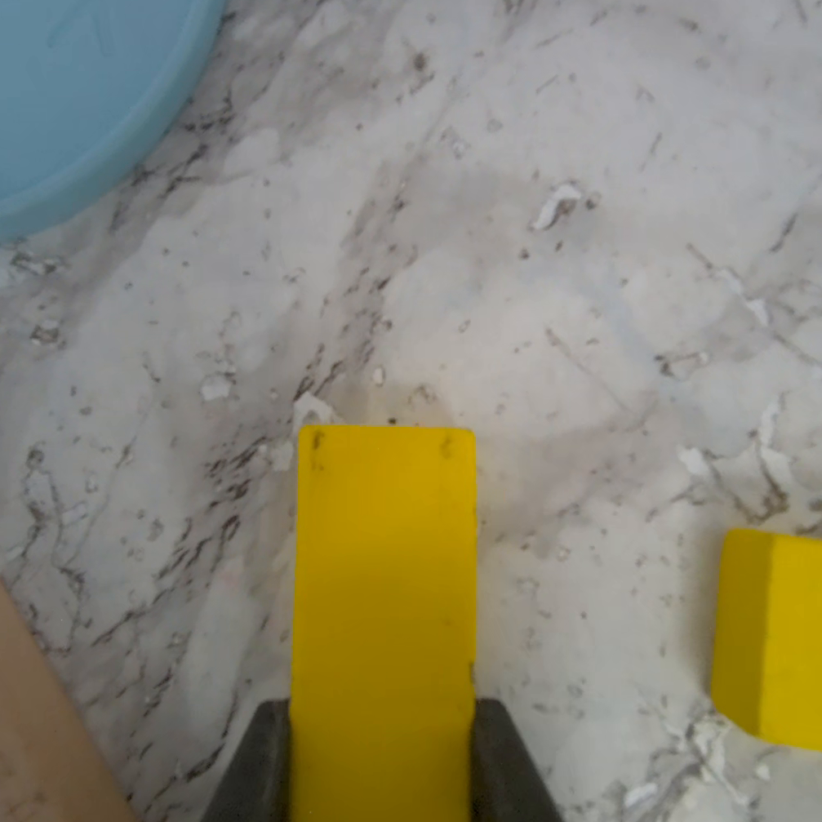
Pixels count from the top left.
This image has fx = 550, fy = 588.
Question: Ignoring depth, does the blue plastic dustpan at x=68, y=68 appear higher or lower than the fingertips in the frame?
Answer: higher

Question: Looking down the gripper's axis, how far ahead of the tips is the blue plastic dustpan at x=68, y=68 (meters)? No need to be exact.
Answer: 0.07

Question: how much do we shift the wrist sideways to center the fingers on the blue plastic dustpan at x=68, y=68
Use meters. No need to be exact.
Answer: left: 0.06

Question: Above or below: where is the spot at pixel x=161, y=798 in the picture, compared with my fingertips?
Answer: below

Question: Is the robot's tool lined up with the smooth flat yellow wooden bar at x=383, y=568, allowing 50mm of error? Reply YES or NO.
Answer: YES

